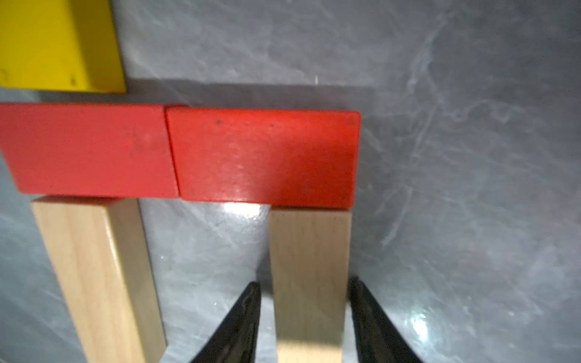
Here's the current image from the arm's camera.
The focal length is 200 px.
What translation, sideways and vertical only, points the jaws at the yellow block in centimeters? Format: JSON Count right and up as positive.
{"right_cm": -7.1, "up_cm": 9.2}
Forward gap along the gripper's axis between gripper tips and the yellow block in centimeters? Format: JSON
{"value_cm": 0.6}
